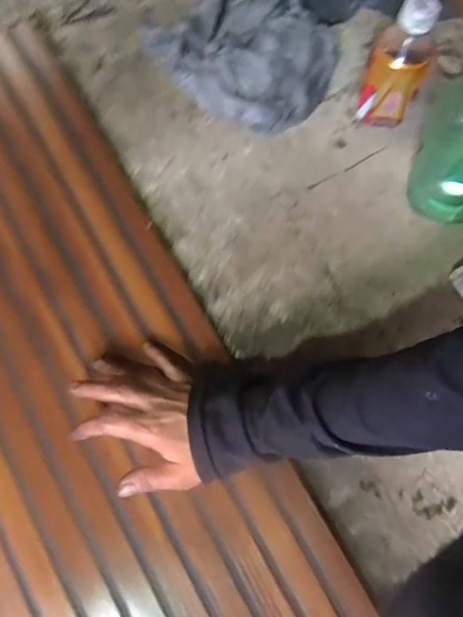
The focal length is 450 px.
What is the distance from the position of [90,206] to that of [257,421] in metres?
0.288

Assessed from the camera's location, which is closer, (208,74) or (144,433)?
(144,433)

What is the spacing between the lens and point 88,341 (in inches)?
17.54

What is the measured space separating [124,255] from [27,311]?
0.355 feet

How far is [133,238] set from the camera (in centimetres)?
47.5

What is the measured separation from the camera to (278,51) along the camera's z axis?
0.508 m

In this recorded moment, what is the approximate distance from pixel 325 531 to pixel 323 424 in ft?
0.422

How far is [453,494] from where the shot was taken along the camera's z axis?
420mm

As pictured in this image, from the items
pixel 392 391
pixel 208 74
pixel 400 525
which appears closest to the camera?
pixel 392 391

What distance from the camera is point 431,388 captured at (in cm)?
30.8

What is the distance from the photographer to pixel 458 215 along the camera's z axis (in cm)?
45.9

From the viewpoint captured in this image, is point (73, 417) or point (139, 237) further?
point (139, 237)

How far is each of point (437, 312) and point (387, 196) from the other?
0.460 feet

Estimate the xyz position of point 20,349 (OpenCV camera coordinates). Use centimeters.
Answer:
(-20.1, 4.0, 44.2)

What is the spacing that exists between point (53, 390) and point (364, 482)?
30.6 cm

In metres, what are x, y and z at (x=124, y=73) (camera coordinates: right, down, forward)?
(-0.122, -0.270, 0.532)

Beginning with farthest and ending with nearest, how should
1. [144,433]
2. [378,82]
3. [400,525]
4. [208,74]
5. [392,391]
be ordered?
1. [208,74]
2. [378,82]
3. [400,525]
4. [144,433]
5. [392,391]

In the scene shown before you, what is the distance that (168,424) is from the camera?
373 mm

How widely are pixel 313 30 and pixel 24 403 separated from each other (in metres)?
0.494

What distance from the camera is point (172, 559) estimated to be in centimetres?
40.2

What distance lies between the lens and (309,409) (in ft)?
1.125

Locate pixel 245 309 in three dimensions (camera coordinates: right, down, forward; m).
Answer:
(0.015, 0.001, 0.467)

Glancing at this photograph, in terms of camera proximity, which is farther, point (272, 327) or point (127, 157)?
point (127, 157)
